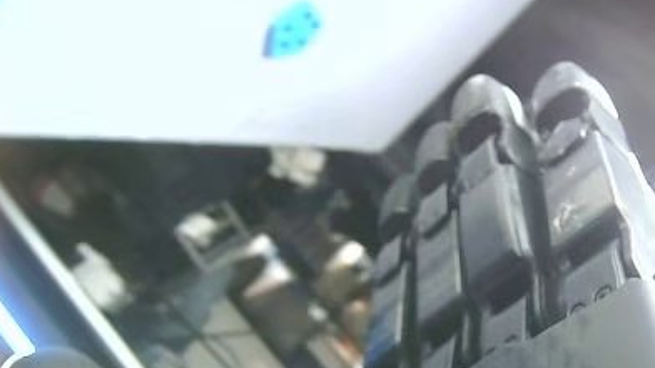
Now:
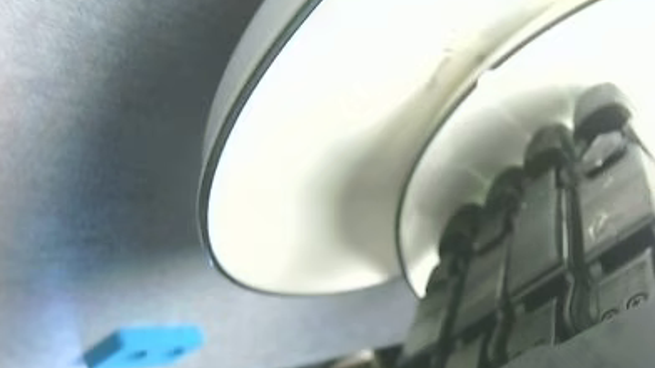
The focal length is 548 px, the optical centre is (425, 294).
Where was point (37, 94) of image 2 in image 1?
out of view
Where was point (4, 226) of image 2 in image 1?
out of view
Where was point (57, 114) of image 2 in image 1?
out of view
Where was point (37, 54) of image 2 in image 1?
out of view
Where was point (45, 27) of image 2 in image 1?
out of view
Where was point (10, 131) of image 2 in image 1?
out of view
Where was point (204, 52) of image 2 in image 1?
out of view
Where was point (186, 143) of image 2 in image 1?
out of view
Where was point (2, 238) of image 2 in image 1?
out of view
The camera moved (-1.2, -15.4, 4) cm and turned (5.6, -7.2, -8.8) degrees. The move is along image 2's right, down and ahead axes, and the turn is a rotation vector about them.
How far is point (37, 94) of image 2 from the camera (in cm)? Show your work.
In image 1: out of view, so can't triangulate
Estimated depth: about 10.5 cm
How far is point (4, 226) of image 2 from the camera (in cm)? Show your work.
In image 1: out of view, so can't triangulate
Estimated depth: about 13.3 cm
